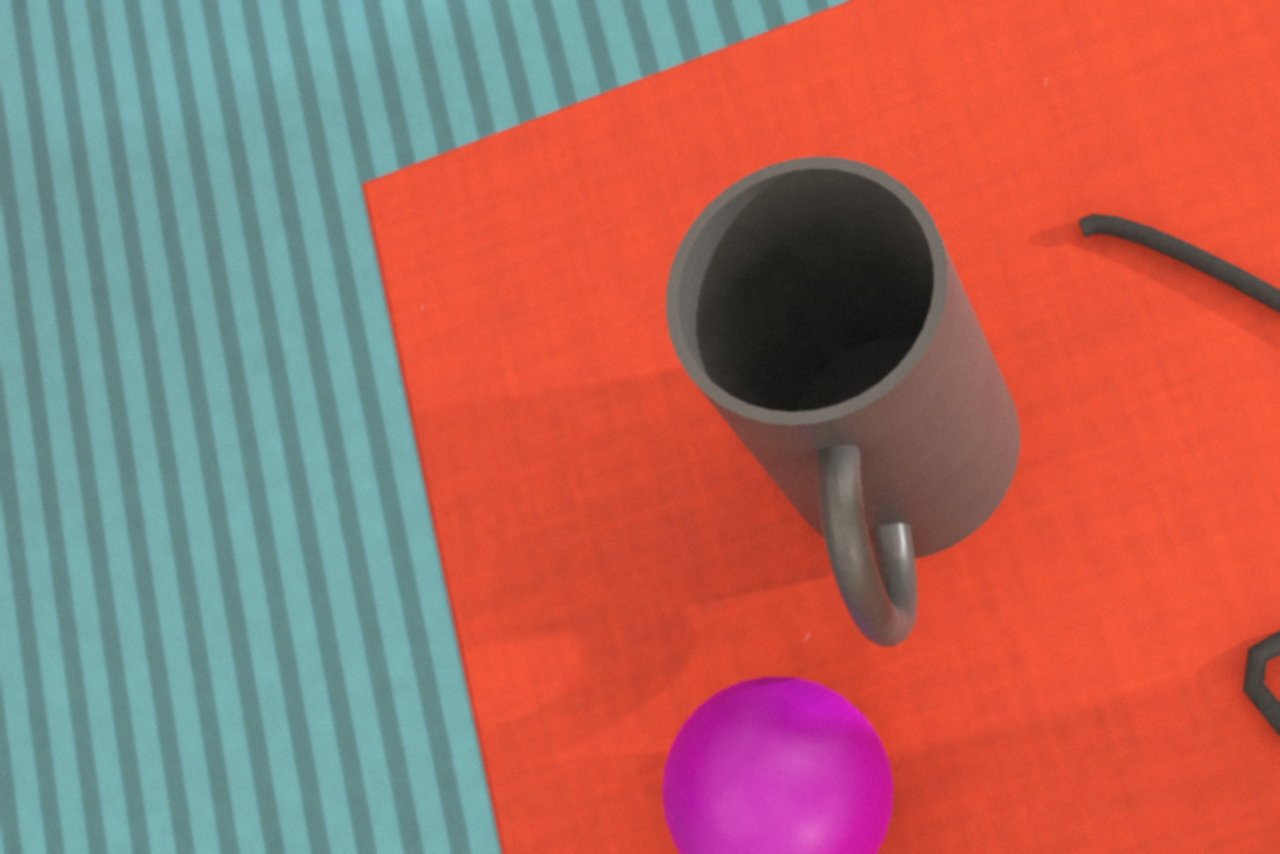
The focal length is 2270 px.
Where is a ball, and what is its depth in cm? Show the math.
Pixel: (777, 774)
Edge pixels: (665, 765), (889, 765)
Size in pixels = 889 - 665 = 224 px
Actual size: about 5.4 cm
Distance from the camera = focal length * actual size / size in pixels = 2270 * 5.4 / 224 = 54.7 cm
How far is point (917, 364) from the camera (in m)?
0.496
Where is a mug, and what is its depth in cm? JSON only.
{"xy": [823, 331], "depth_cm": 60.1}
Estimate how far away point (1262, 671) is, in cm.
55.7
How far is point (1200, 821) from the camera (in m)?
0.554
